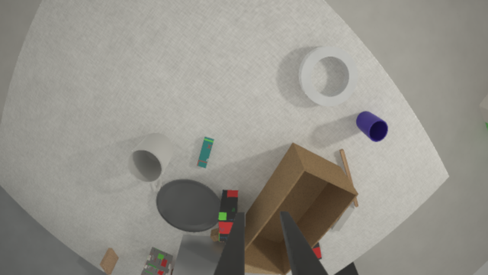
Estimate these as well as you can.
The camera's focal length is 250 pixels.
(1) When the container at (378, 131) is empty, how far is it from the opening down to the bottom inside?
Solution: 2.4 in
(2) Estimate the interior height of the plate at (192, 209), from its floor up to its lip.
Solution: 0.4 in
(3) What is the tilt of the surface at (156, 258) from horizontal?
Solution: 90 deg
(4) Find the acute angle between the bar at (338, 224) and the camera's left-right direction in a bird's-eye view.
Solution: 70 deg
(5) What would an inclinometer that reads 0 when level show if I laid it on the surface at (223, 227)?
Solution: 0 deg
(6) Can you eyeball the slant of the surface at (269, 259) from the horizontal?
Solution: 90 deg
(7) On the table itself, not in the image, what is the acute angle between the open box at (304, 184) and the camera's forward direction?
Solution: 27 deg
